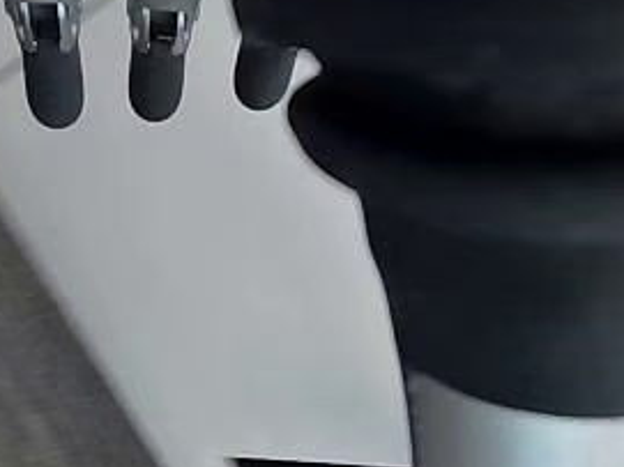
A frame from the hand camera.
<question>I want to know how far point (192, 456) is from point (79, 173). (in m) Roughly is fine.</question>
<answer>0.31</answer>
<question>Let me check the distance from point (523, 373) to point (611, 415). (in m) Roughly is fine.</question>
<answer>0.01</answer>
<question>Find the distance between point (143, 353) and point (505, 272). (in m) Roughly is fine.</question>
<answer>0.64</answer>
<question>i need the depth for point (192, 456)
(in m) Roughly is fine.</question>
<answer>0.71</answer>
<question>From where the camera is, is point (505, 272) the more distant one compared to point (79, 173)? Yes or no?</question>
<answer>no</answer>
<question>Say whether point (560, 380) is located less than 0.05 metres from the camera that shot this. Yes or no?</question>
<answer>no</answer>
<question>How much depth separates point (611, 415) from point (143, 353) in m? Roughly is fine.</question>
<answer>0.59</answer>
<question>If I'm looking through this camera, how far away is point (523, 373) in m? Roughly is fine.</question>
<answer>0.09</answer>
